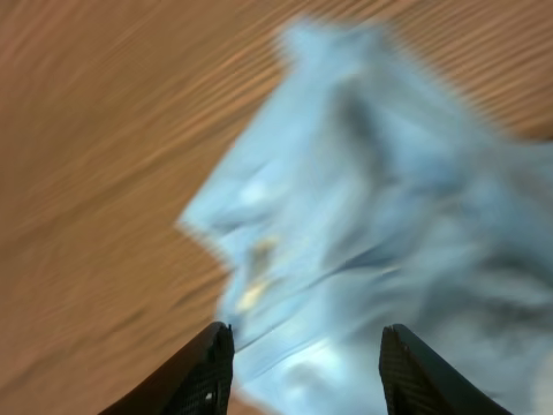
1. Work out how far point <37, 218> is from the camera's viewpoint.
0.302 metres.
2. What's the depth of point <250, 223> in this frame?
0.229 metres.
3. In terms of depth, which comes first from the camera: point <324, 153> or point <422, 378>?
Point <422, 378>.
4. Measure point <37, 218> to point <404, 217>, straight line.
0.274 metres.
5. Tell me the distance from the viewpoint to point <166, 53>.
0.243 metres.
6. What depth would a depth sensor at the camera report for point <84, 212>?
0.282 metres.
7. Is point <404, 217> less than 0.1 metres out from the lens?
No.
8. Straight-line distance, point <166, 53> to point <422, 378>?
0.241 metres.
